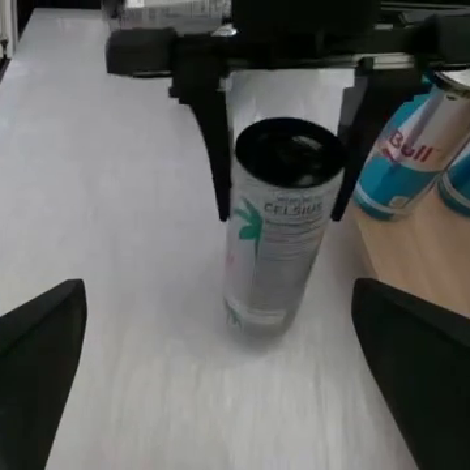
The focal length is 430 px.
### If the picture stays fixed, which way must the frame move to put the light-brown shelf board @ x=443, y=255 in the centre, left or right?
Right.

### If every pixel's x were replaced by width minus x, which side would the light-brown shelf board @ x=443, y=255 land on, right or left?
Left.

